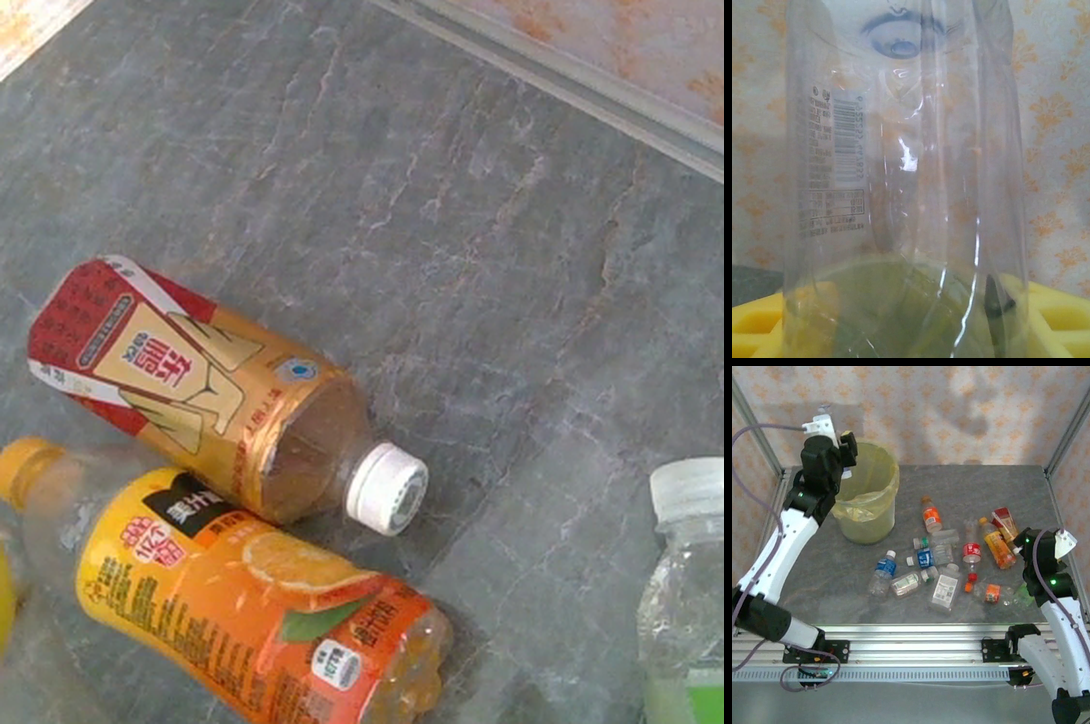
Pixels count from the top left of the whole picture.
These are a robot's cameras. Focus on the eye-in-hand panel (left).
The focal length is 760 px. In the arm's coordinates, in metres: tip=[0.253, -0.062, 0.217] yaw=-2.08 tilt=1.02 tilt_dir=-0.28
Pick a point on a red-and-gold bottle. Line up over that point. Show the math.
Red-and-gold bottle: pixel (213, 390)
Where the gripper would land: (588, 664)
Error right in the picture ~ -0.117 m
Error up in the picture ~ 0.093 m
Picture right, in the arm's axes = (cos(yaw), sin(yaw)) = (cos(-2.08), sin(-2.08)) = (-0.487, -0.873)
Picture up, in the arm's axes = (-sin(yaw), cos(yaw)) = (0.873, -0.487)
Move = error right * picture right + error up * picture up = -0.117 * (-0.487, -0.873) + 0.093 * (0.873, -0.487) = (0.138, 0.057) m
Target = tip + move = (0.253, -0.062) + (0.138, 0.057) = (0.391, -0.005) m
Distance to move = sqrt(0.138**2 + 0.057**2) = 0.149 m
Lined up before moving (within 0.02 m)? 0.149 >= 0.02, so no
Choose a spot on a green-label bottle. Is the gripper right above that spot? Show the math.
Green-label bottle: pixel (705, 603)
Where the gripper would land: (588, 664)
Error right in the picture ~ 0.040 m
Error up in the picture ~ 0.013 m
Picture right, in the arm's axes = (cos(yaw), sin(yaw)) = (cos(-2.08), sin(-2.08)) = (-0.487, -0.873)
Picture up, in the arm's axes = (-sin(yaw), cos(yaw)) = (0.873, -0.487)
Move = error right * picture right + error up * picture up = 0.040 * (-0.487, -0.873) + 0.013 * (0.873, -0.487) = (-0.008, -0.041) m
Target = tip + move = (0.253, -0.062) + (-0.008, -0.041) = (0.245, -0.103) m
Distance to move = sqrt((-0.008)**2 + (-0.041)**2) = 0.042 m
Lined up (within 0.02 m)? 0.042 >= 0.02, so no
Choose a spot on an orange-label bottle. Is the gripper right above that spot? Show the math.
Orange-label bottle: pixel (241, 603)
Where the gripper would land: (588, 664)
Error right in the picture ~ -0.102 m
Error up in the picture ~ 0.018 m
Picture right, in the arm's axes = (cos(yaw), sin(yaw)) = (cos(-2.08), sin(-2.08)) = (-0.487, -0.873)
Picture up, in the arm's axes = (-sin(yaw), cos(yaw)) = (0.873, -0.487)
Move = error right * picture right + error up * picture up = -0.102 * (-0.487, -0.873) + 0.018 * (0.873, -0.487) = (0.065, 0.080) m
Target = tip + move = (0.253, -0.062) + (0.065, 0.080) = (0.318, 0.018) m
Distance to move = sqrt(0.065**2 + 0.080**2) = 0.103 m
Lined up (within 0.02 m)? 0.103 >= 0.02, so no
